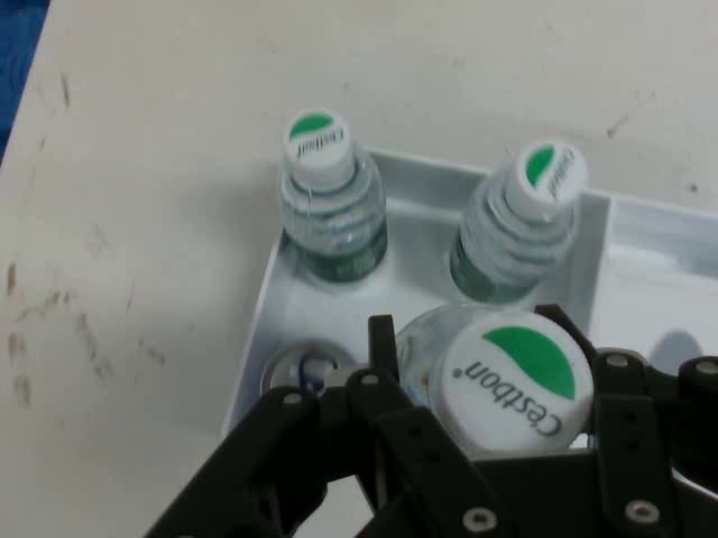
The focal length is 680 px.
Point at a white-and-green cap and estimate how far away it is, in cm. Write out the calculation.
Pixel: (512, 381)
Opposite edges: (430, 387), (591, 376)
Apparent size = √((591 − 430)² + (387 − 376)²) = 161 px
Real size ≈ 3.4 cm
Distance from the camera = focal length × real size / apparent size = 680 × 3.4 / 161 = 14.4 cm
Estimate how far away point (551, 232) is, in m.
0.325
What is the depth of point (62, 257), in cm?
49.5
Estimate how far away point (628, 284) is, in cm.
40.0
